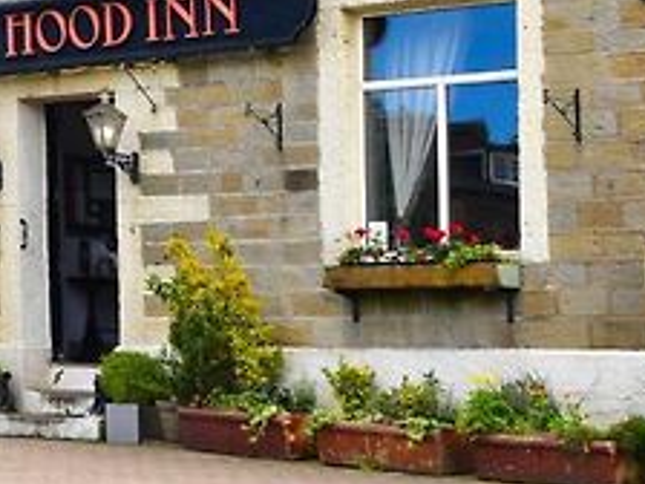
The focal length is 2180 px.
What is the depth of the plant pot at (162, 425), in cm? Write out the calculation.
Edges: (161, 401), (161, 443)
True size ~ 30.6 cm
Size in pixels = 443 - 401 = 42 px
Distance = focal length * true size / size in pixels = 2180 * 30.6 / 42 = 1588.3 cm
